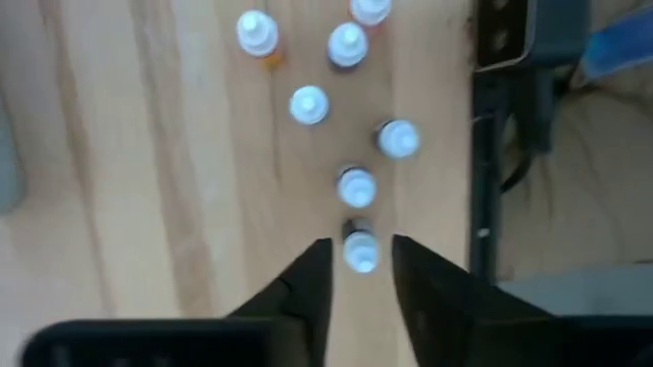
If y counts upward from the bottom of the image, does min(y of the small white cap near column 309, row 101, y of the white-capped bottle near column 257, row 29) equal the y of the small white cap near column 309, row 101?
yes

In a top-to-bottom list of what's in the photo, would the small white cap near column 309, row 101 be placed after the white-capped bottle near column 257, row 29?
yes

